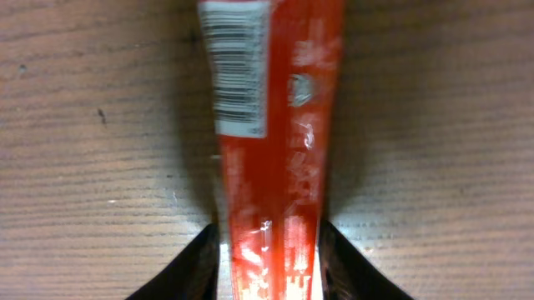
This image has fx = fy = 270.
how much sideways and how much vertical for the gripper to target the white barcode strip at pixel <234, 21>
[m] Round it. Format: JSON Use signs: + is right and up.
=> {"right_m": -0.01, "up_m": 0.07}
Are the gripper fingertips closer than 0.03 m to the red packet at pixel <273, 38>? Format: JSON
=> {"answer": false}
